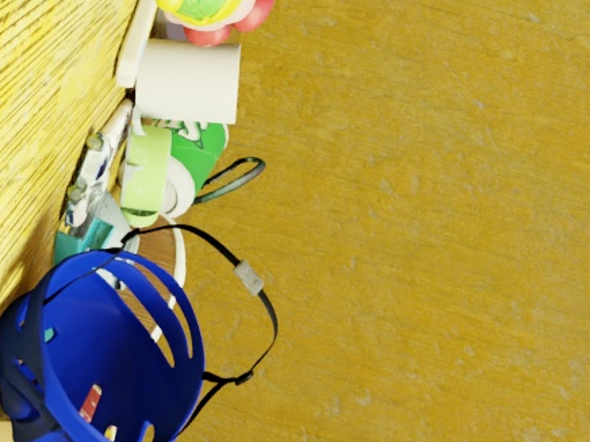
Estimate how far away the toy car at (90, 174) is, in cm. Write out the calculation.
Edge pixels: (105, 138), (71, 229)
Physical size ≈ 8.3 cm
Apparent size = √((105 − 71)² + (229 − 138)²) = 97 px
Focal length ≈ 1240 px
Distance = focal length × physical size ÷ apparent size = 1240 × 8.3 ÷ 97 = 106.1 cm
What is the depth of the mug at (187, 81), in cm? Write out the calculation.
Edge pixels: (135, 86), (238, 85)
Physical size ≈ 10.3 cm
Apparent size = √((238 − 135)² + (86 − 85)²) = 103 px
Distance = focal length × physical size ÷ apparent size = 1240 × 10.3 ÷ 103 = 124.0 cm
